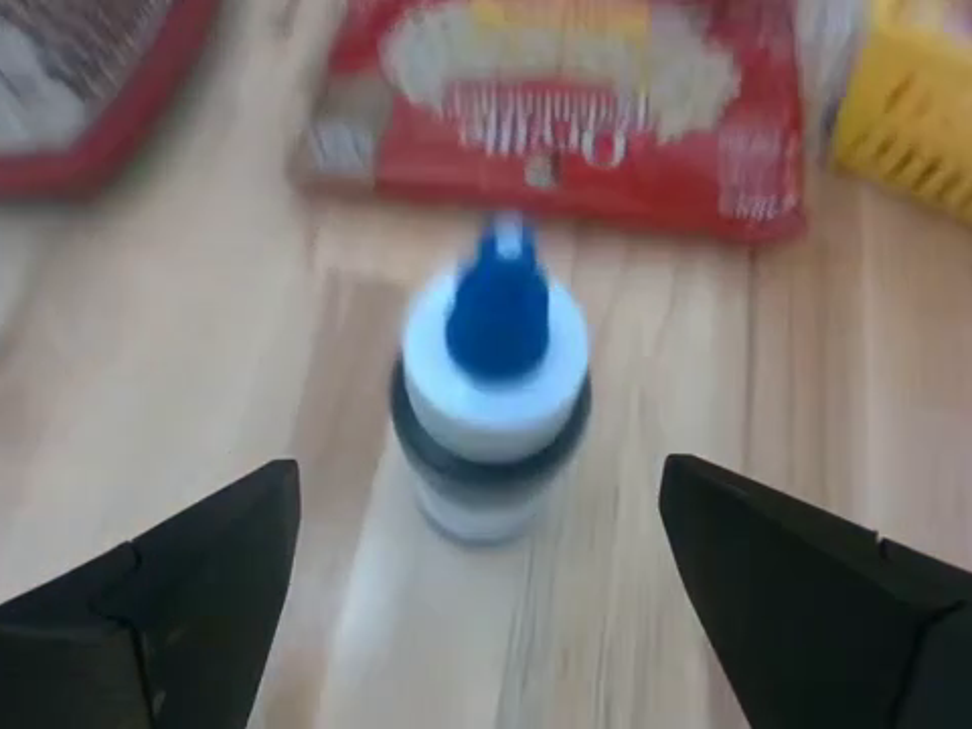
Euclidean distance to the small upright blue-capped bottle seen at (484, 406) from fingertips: 23 millimeters
